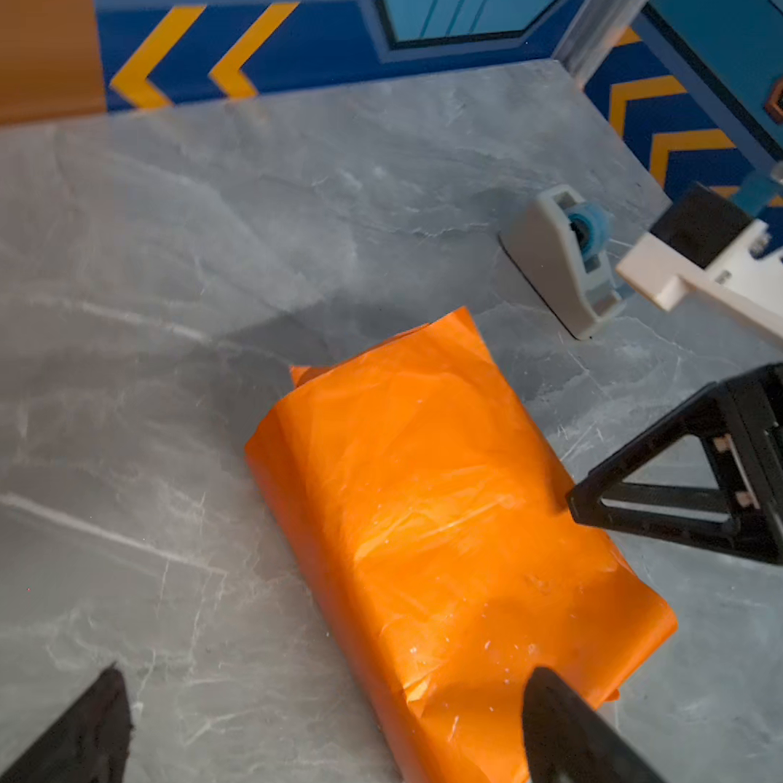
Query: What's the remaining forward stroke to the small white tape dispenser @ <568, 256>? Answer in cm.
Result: ~35.3 cm
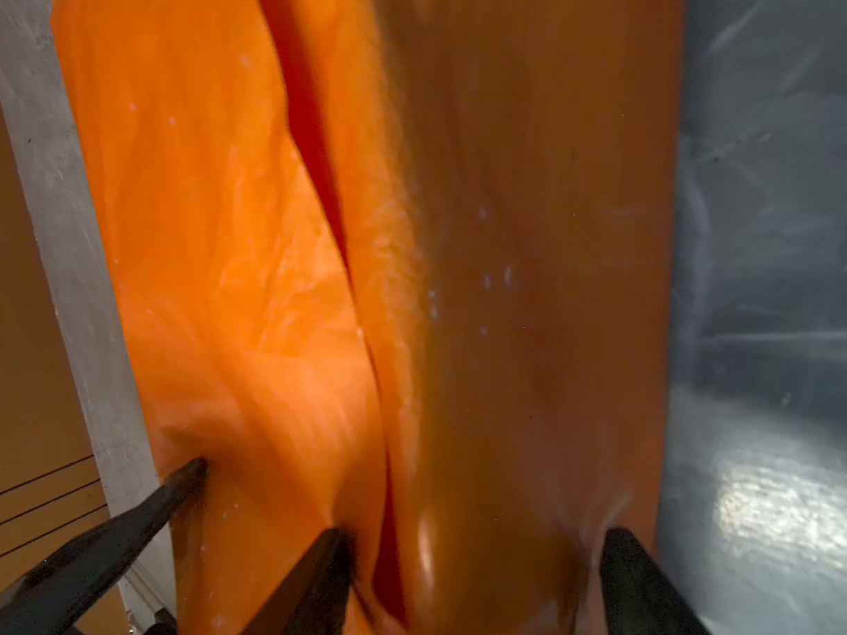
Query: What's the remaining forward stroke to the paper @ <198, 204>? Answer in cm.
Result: ~2.5 cm
